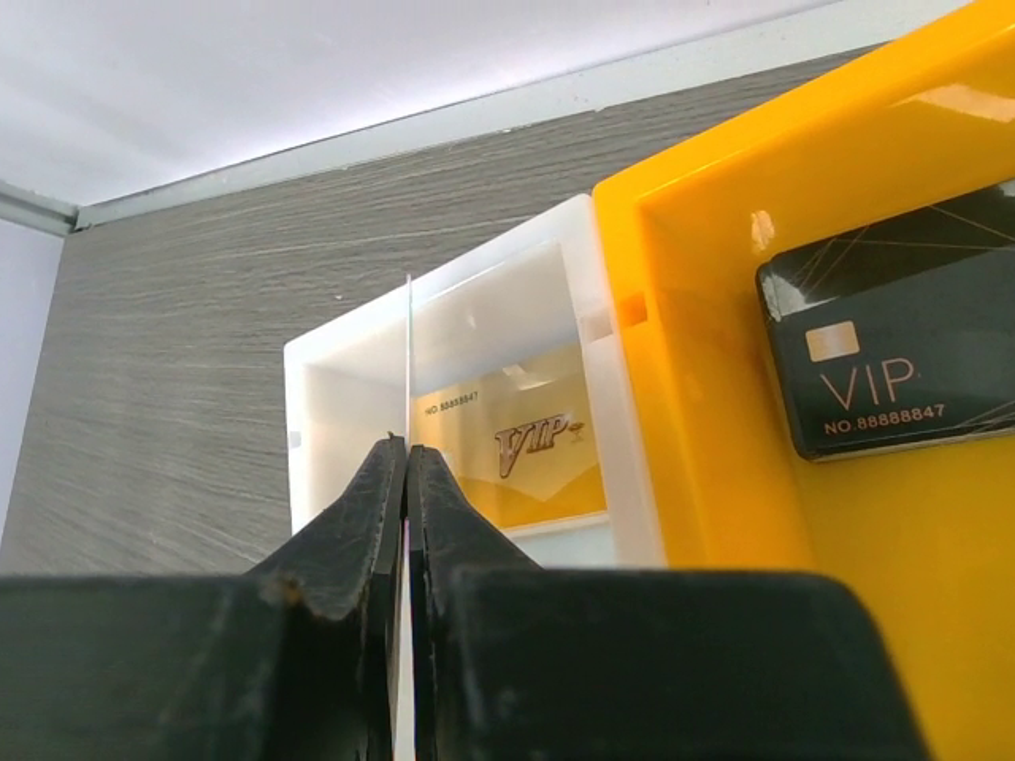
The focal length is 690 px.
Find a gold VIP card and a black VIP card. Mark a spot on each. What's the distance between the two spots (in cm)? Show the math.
Gold VIP card: pixel (511, 452), depth ≈ 22.5 cm
Black VIP card: pixel (931, 343), depth ≈ 15.8 cm
Offset in the image plane ≈ 9.5 cm
Depth offset = 22.5 − 15.8 = 6.7 cm
Total distance = √(offset in the image plane² + depth offset²) = √(9.5² + 6.7²) = 11.6 cm
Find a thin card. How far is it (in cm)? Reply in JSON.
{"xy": [408, 359], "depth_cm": 22.7}
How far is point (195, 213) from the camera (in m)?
0.472
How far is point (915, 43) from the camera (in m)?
0.124
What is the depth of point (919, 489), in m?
0.172
